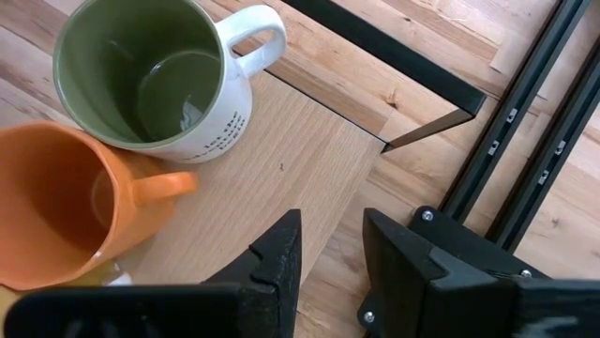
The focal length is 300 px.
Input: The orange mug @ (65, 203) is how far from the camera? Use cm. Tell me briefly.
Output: From the viewpoint of this photo, the orange mug @ (65, 203) is 21.9 centimeters away.
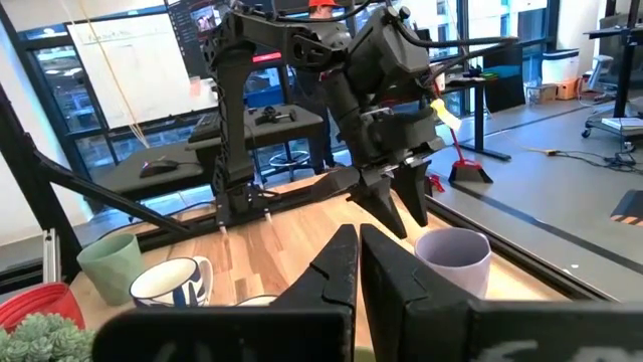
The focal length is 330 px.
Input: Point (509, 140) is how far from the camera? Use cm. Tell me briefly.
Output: From the viewpoint of this photo, point (509, 140) is 356.6 centimeters away.
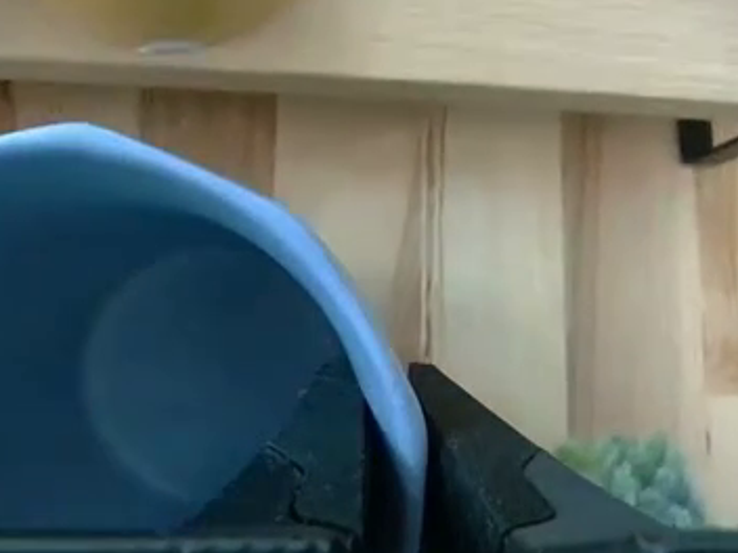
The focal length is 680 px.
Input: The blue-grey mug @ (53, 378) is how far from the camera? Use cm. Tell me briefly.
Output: From the viewpoint of this photo, the blue-grey mug @ (53, 378) is 12.6 centimeters away.
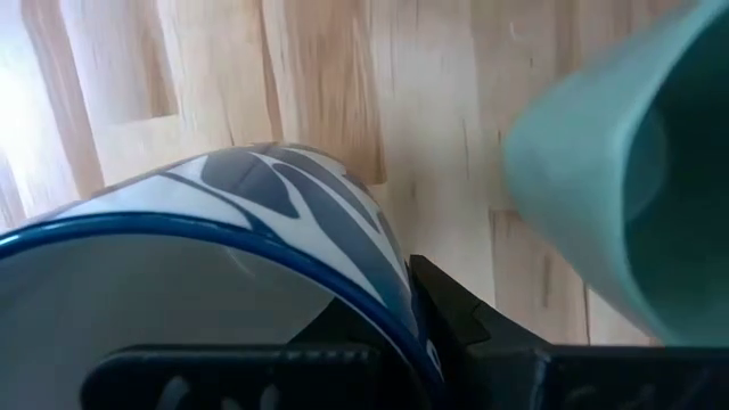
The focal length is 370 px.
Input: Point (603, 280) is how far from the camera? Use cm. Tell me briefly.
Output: From the viewpoint of this photo, point (603, 280) is 8.1 centimeters away.
